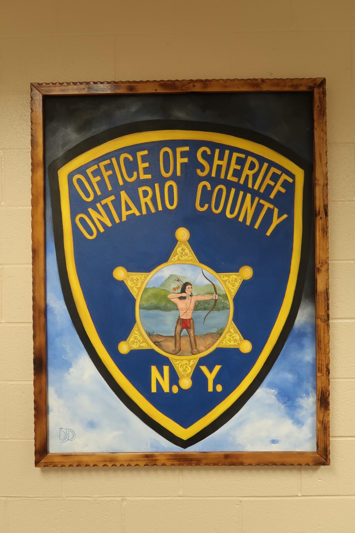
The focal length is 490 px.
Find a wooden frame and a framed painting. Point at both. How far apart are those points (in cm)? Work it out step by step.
Wooden frame: pixel (321, 275), depth ~ 164.9 cm
Framed painting: pixel (180, 273), depth ~ 166.3 cm
Offset in the image plane ~ 48.0 cm
Depth offset = 166.3 - 164.9 = 1.4 cm
Distance = sqrt(offset in the image plane**2 + depth offset**2) = sqrt(48.0**2 + 1.4**2) = 48.0 cm
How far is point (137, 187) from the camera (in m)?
1.672
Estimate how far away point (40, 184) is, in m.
1.663
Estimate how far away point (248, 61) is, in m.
1.676
